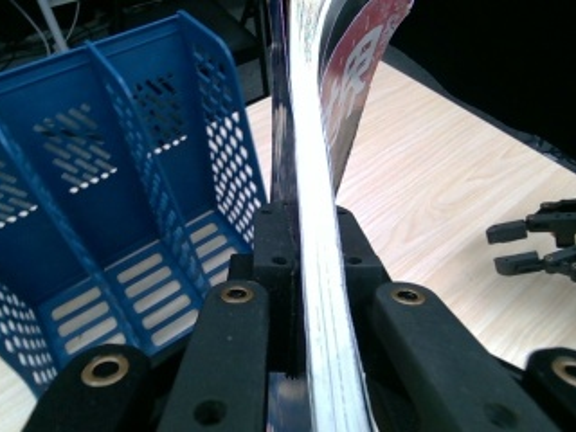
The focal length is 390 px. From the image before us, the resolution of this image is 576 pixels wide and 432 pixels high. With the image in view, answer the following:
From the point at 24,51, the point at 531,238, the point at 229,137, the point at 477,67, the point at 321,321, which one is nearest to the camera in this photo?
the point at 321,321

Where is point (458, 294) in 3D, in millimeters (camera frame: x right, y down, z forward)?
(204, 94, 480)

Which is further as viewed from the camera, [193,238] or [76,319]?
[193,238]

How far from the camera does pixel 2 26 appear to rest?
6.191 feet

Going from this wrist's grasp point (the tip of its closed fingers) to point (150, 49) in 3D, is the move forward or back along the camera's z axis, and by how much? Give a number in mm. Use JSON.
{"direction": "forward", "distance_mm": 223}

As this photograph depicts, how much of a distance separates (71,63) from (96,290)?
10.77 inches

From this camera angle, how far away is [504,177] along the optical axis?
0.60 meters

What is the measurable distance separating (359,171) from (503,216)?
0.21 metres

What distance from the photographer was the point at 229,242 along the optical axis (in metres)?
0.51

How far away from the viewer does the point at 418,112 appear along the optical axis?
2.274ft

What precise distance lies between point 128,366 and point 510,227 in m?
0.47

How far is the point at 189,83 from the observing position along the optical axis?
14.95 inches

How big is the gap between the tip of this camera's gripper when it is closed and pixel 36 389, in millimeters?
322

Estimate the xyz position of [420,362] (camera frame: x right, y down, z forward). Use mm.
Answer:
(19, 21, 57)

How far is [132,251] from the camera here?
0.49 metres

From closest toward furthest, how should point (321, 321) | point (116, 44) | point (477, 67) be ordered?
point (321, 321) < point (116, 44) < point (477, 67)

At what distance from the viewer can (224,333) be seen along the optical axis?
0.06 metres

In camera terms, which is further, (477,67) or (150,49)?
(477,67)

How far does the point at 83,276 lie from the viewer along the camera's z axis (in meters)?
0.47

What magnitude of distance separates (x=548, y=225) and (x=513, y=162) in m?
0.22

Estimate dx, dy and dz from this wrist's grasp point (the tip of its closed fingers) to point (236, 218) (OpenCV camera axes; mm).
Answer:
(-68, -4, 367)

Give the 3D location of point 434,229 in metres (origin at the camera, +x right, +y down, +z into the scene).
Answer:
(0.198, 0.018, 0.539)

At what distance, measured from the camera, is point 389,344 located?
2.63 inches

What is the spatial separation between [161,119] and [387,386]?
37.8 cm

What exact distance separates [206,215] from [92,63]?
265 mm

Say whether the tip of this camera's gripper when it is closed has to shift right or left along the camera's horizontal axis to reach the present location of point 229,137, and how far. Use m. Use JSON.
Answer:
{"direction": "left", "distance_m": 0.061}
